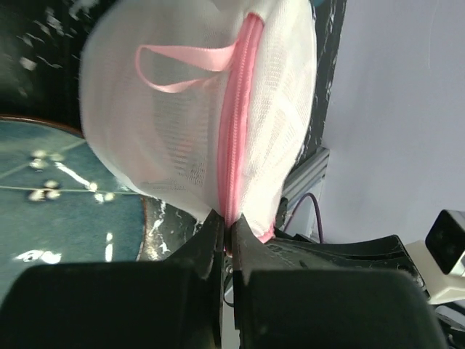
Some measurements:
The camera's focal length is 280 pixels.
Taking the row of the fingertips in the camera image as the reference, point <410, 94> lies above it.
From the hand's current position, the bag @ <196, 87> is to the left.
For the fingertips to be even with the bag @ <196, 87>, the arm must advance 29 millimeters.
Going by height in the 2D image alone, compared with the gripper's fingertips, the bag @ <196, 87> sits higher.
